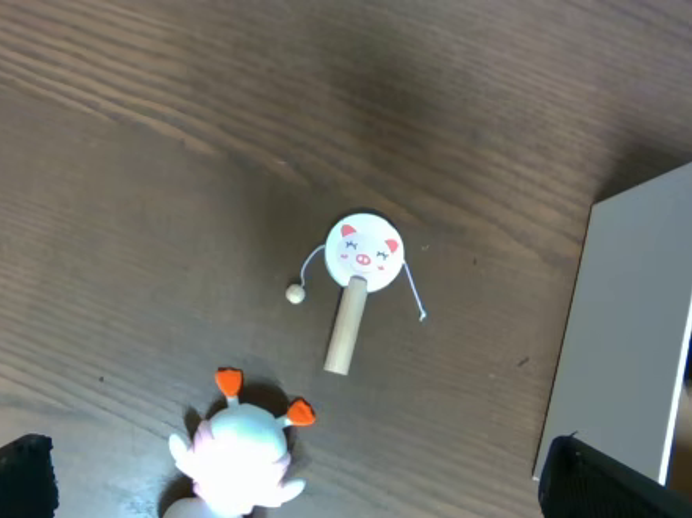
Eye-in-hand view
What is the remaining forward travel for the fingers to reach the pink-white toy at <236, 457>? A rough figure will do. Tell me briefly. Answer: Still 13 cm.
Which way is the pink-white toy at <236, 457> from the fingertips, left or right, and how far? A rough figure will do. Tell me briefly. Answer: 3 cm to the left.
